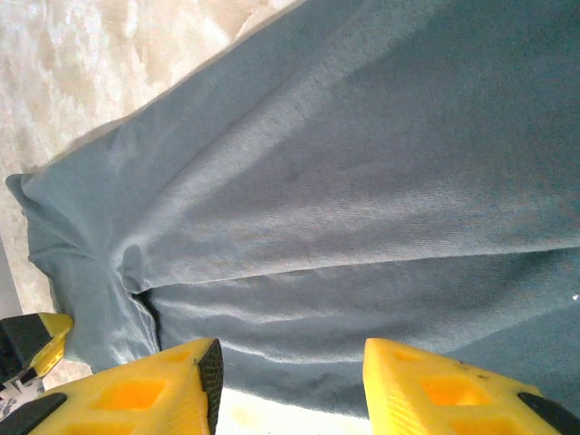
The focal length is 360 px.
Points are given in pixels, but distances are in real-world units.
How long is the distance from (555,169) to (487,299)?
0.060 m

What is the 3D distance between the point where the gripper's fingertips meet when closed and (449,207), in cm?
10.1

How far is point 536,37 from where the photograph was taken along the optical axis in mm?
124

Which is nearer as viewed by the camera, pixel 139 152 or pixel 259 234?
pixel 259 234

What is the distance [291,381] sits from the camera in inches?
9.45

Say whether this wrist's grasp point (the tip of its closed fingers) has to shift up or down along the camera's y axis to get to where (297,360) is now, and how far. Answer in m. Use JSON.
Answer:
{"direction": "down", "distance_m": 0.055}

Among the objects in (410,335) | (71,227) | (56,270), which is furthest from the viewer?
(56,270)

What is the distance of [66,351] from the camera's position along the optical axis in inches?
18.65

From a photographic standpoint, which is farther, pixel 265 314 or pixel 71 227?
pixel 71 227

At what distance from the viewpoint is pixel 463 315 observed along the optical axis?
0.529 feet

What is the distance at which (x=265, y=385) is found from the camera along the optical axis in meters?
0.258

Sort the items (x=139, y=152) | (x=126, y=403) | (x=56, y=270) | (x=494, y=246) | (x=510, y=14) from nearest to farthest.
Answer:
1. (x=126, y=403)
2. (x=510, y=14)
3. (x=494, y=246)
4. (x=139, y=152)
5. (x=56, y=270)

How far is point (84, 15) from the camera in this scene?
291mm

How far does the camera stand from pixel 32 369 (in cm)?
40.4

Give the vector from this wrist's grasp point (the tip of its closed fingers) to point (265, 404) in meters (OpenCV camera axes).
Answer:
(-0.019, 0.101, 0.170)

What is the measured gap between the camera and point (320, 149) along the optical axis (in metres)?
0.186

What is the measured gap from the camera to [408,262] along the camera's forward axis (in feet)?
0.565

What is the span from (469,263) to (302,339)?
114 mm

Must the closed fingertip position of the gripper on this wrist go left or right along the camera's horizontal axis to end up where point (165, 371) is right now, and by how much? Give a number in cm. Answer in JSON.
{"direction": "left", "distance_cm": 2.6}

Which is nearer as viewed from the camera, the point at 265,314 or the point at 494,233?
the point at 494,233

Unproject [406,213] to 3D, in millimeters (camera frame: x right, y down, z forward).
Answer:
(54, -4, 166)

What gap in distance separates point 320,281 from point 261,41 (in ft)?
0.451

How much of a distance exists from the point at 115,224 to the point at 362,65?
0.887ft

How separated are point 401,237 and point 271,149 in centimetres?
8.8

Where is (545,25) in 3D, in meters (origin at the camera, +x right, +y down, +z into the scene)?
(0.088, -0.068, 0.122)

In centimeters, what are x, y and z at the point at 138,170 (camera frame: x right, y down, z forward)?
(-12.5, -4.2, 29.3)

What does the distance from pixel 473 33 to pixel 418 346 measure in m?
0.141
